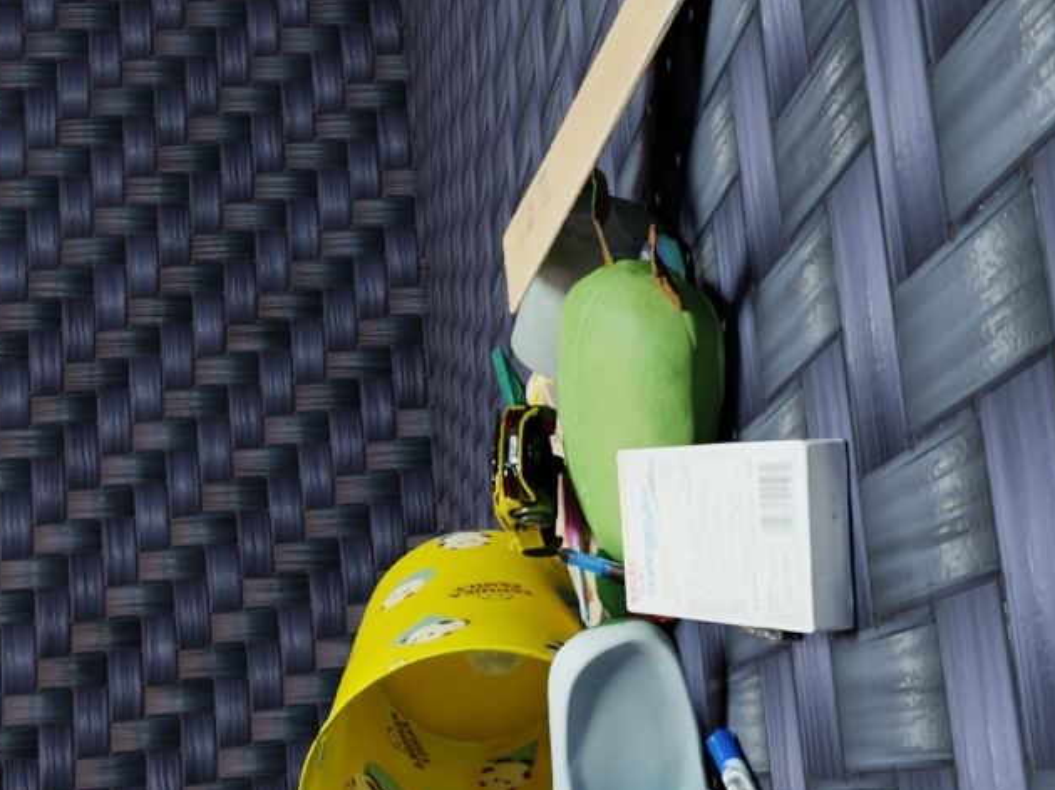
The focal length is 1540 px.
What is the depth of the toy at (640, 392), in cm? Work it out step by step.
Edge pixels: (600, 176), (600, 557)
Actual size parallel to the image plane ≈ 21.7 cm
Apparent size = 557 - 176 = 381 px
Distance = focal length × actual size / apparent size = 1540 × 21.7 / 381 = 87.7 cm
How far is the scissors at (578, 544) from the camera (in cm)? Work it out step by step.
Edge pixels: (563, 480), (593, 622)
Actual size parallel to the image plane ≈ 8.6 cm
Apparent size = √((593 - 563)² + (622 - 480)²) = 145 px
Distance = focal length × actual size / apparent size = 1540 × 8.6 / 145 = 91.3 cm
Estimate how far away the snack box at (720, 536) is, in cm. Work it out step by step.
Edge pixels: (621, 536), (850, 536)
Actual size parallel to the image plane ≈ 10.9 cm
Apparent size = 850 - 621 = 229 px
Distance = focal length × actual size / apparent size = 1540 × 10.9 / 229 = 73.3 cm
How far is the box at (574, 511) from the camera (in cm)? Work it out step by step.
Edge pixels: (531, 373), (603, 624)
Actual size parallel to the image plane ≈ 17.4 cm
Apparent size = √((603 - 531)² + (624 - 373)²) = 261 px
Distance = focal length × actual size / apparent size = 1540 × 17.4 / 261 = 102.7 cm
